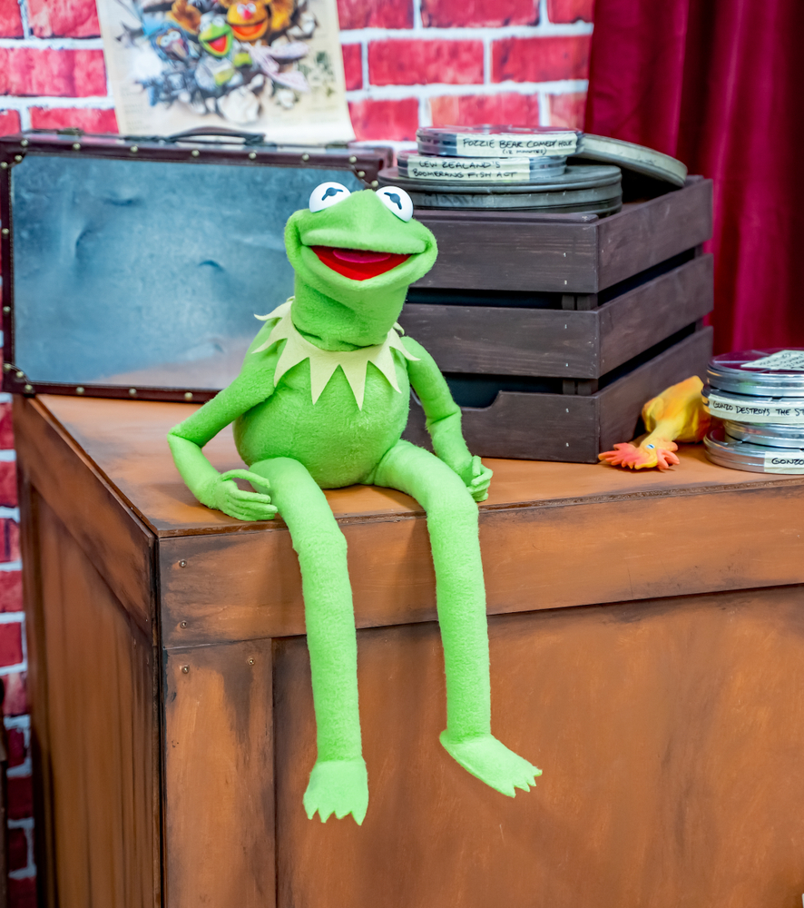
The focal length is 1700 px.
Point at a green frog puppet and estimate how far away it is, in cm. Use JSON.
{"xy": [340, 441], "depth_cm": 163.7}
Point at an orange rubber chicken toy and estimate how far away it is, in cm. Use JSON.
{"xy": [665, 428], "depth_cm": 187.8}
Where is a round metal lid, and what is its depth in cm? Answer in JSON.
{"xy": [514, 189], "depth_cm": 183.0}
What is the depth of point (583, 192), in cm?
183.9
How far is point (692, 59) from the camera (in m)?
2.282
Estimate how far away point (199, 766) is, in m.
1.639
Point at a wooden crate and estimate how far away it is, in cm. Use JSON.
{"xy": [565, 319], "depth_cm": 179.4}
